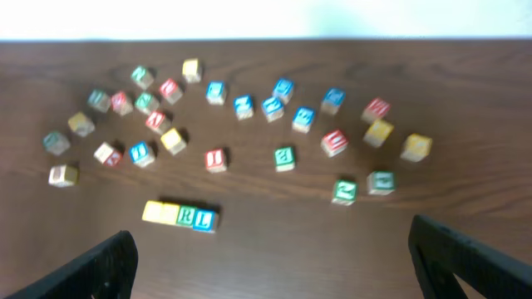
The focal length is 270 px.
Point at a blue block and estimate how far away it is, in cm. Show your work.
Position in the image: (205, 216)
Edge pixels: (202, 231), (206, 210)
Size in the image = sqrt((206 - 202)**2 + (231 - 210)**2) = 21 px
Physical size ~ 3.3 cm
Depth = focal length * physical size / size in the image = 270 * 3.3 / 21 = 42.4 cm
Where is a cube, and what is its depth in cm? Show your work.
Position in the image: (61, 178)
Edge pixels: (63, 165), (63, 186)
Size in the image = 186 - 165 = 21 px
Physical size ~ 3.9 cm
Depth = focal length * physical size / size in the image = 270 * 3.9 / 21 = 50.1 cm
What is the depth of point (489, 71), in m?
0.50
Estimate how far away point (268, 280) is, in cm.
41.3
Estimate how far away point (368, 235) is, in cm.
42.0
